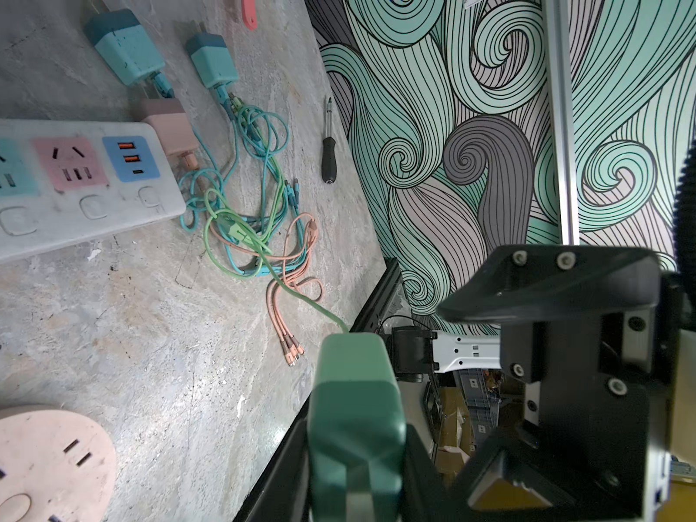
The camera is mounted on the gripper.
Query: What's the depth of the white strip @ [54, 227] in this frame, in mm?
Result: approximately 202 mm
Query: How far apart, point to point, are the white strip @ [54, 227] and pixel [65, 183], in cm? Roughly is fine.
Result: approximately 3 cm
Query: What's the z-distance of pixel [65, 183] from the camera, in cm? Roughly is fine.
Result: approximately 21 cm
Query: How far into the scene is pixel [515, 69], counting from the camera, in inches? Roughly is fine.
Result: approximately 22 in
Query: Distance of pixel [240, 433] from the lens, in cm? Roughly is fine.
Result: approximately 33 cm
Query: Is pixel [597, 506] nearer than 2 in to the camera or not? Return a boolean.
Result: false
